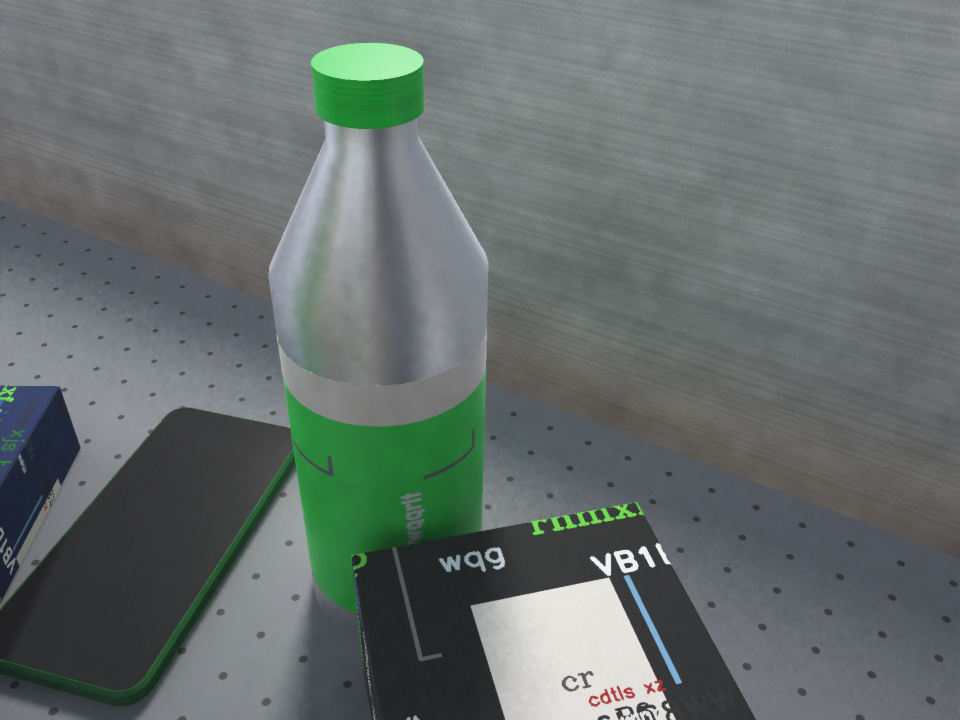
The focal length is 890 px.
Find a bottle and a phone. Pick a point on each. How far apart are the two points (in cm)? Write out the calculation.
Bottle: pixel (379, 328), depth ≈ 25.2 cm
Phone: pixel (144, 557), depth ≈ 36.0 cm
Offset in the image plane ≈ 13.9 cm
Depth offset = 36.0 − 25.2 = 10.8 cm
Distance = √(offset in the image plane² + depth offset²) = √(13.9² + 10.8²) = 17.6 cm
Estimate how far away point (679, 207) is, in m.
0.43
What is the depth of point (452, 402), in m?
0.28
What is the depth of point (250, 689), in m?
0.32
